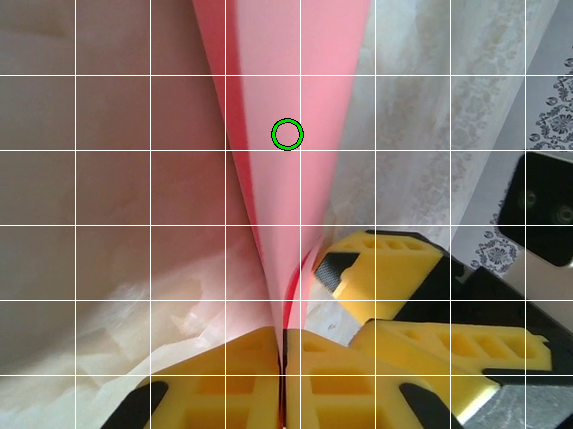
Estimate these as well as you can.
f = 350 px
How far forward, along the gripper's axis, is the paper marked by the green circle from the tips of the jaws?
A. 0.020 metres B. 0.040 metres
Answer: B. 0.040 metres
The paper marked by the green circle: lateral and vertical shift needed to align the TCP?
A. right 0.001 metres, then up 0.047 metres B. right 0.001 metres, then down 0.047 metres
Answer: A. right 0.001 metres, then up 0.047 metres
